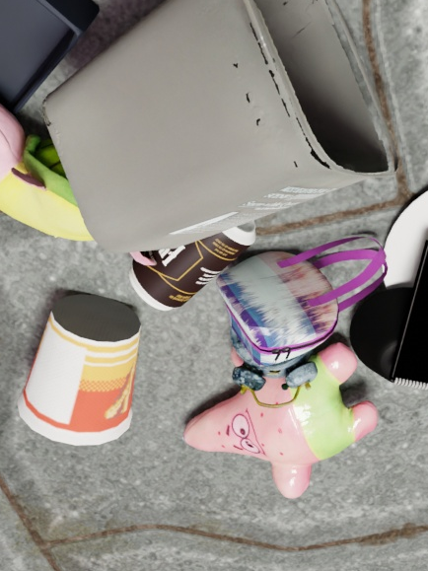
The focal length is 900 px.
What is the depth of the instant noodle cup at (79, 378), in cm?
97.8
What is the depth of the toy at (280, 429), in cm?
102.9
